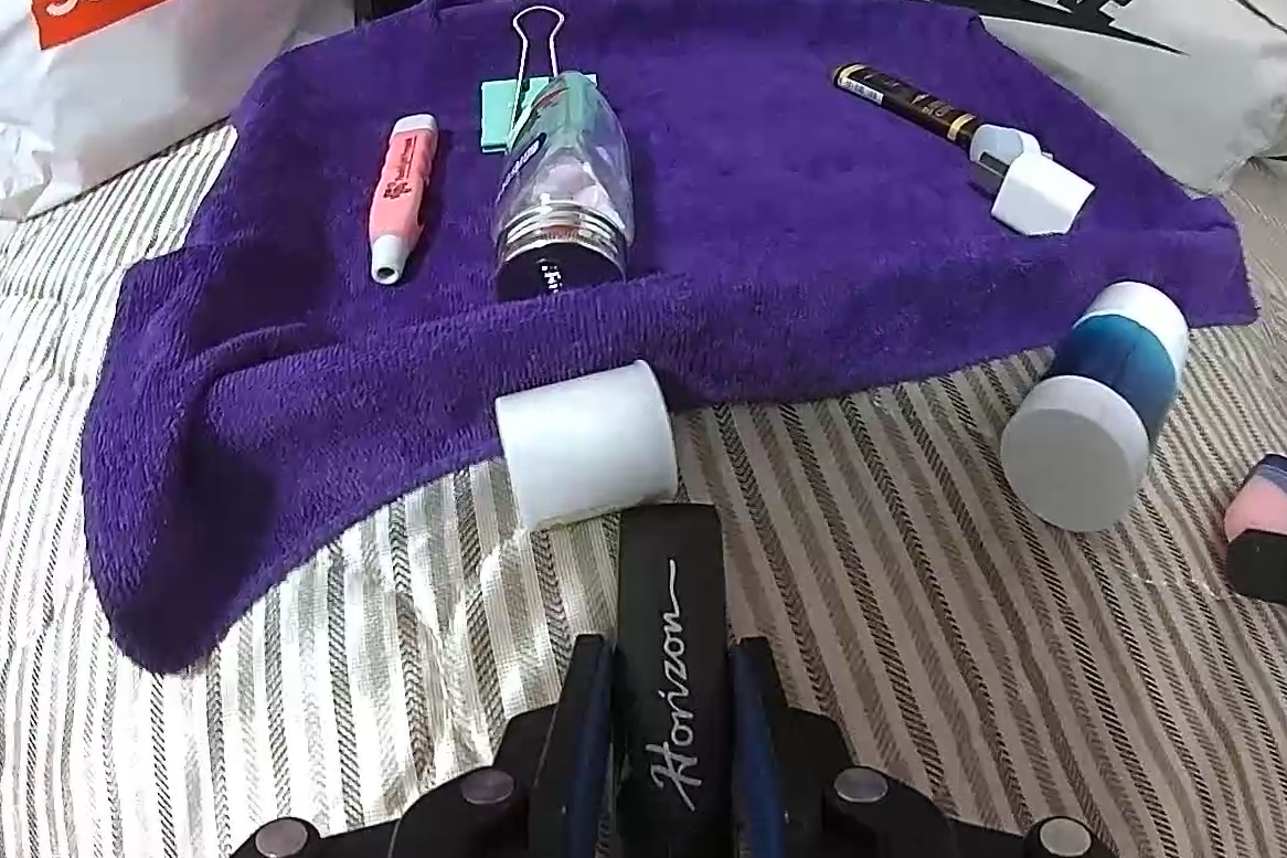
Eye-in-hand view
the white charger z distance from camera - 19 cm
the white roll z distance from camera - 12 cm
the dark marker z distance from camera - 24 cm
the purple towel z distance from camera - 14 cm
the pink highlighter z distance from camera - 18 cm
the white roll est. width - 3 cm
